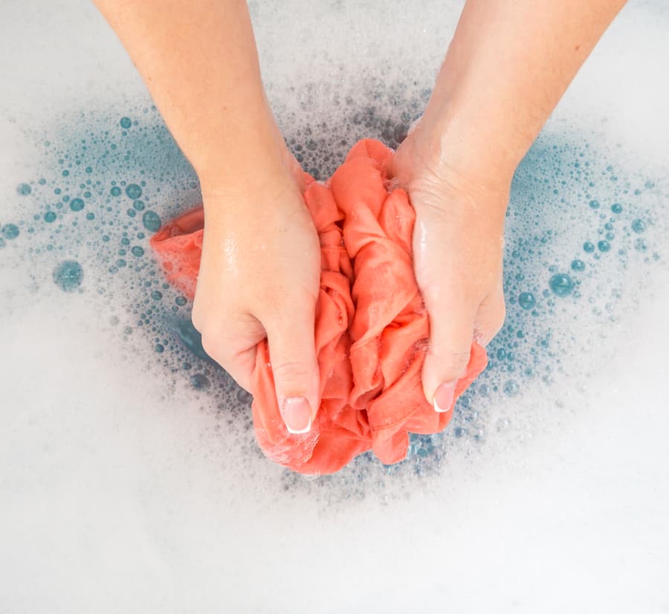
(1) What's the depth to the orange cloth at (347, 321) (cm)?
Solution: Around 46.5 cm.
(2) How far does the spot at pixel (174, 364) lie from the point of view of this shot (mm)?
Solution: Around 569 mm.
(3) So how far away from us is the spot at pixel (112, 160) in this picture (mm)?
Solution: Around 577 mm.
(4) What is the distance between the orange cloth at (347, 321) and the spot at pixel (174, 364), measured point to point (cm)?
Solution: Around 15.2 cm.
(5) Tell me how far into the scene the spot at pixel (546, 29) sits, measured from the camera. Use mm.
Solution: Around 430 mm.
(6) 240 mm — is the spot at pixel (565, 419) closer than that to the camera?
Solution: No.
